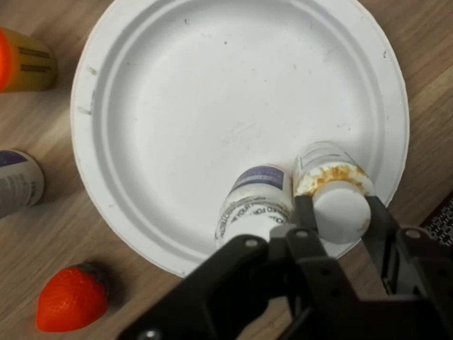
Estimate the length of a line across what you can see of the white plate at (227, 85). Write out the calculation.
Real span ≈ 22.2 cm
Edges: (72, 138), (409, 138)
Span in the image = 409 - 72 = 337 px
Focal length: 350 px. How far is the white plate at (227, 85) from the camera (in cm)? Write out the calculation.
Distance = focal length · real span / span in the image = 350 · 22.2 / 337 = 23.1 cm
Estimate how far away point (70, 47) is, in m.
0.24
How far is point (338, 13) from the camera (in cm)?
20.7
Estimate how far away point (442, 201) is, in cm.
24.1
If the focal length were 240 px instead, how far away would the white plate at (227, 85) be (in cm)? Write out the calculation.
Distance = focal length · real span / span in the image = 240 · 22.2 / 337 = 15.8 cm
